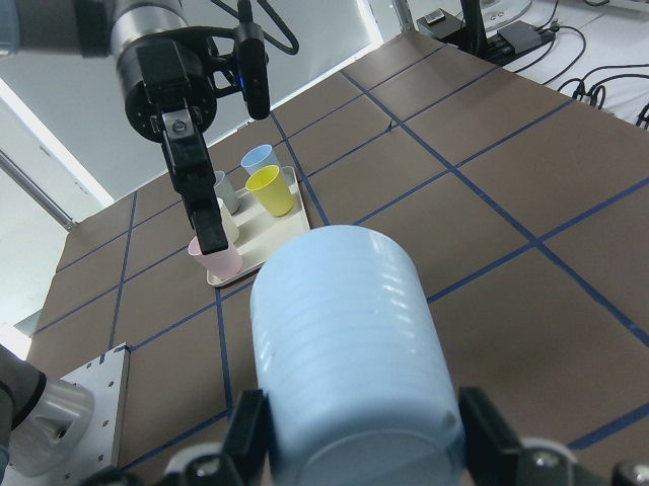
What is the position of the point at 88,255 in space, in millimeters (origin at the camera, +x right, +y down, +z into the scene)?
(-636, 34, 1261)

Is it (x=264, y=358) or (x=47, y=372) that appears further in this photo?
(x=47, y=372)

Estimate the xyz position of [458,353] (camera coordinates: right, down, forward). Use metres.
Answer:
(0.158, 0.133, 0.564)

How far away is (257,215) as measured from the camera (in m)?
1.004

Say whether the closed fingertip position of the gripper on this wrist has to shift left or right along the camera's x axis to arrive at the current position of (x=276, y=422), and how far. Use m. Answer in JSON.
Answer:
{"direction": "left", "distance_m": 0.027}

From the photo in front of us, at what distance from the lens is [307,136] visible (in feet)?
3.867

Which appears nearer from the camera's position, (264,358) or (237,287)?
(264,358)

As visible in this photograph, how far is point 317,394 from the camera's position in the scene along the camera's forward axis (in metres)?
0.133

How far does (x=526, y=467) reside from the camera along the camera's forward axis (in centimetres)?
10.6

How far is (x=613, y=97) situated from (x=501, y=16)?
0.529 meters

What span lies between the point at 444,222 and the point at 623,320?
292 mm

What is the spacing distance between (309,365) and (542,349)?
457mm

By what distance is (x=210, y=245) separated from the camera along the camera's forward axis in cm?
37.2

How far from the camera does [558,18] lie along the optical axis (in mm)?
1143

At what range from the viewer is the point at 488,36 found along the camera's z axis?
120.8 cm

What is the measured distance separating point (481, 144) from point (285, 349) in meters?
0.770

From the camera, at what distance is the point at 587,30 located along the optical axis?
41.20 inches

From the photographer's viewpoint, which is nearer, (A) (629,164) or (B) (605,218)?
(B) (605,218)

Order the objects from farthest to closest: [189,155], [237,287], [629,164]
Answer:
1. [237,287]
2. [629,164]
3. [189,155]

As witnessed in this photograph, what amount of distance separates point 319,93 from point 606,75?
713 millimetres

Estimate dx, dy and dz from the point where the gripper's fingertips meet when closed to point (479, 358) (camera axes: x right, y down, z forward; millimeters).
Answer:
(165, 77, 386)

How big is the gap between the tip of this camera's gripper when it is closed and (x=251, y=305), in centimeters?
6.0

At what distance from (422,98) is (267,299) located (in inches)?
38.11

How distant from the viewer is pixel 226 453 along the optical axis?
116mm

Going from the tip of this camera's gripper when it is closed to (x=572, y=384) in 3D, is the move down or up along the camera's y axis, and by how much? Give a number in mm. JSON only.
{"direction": "down", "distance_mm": 87}

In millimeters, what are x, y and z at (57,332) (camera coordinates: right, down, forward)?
(-594, 198, 1038)

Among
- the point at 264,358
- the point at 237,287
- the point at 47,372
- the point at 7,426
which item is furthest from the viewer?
the point at 47,372
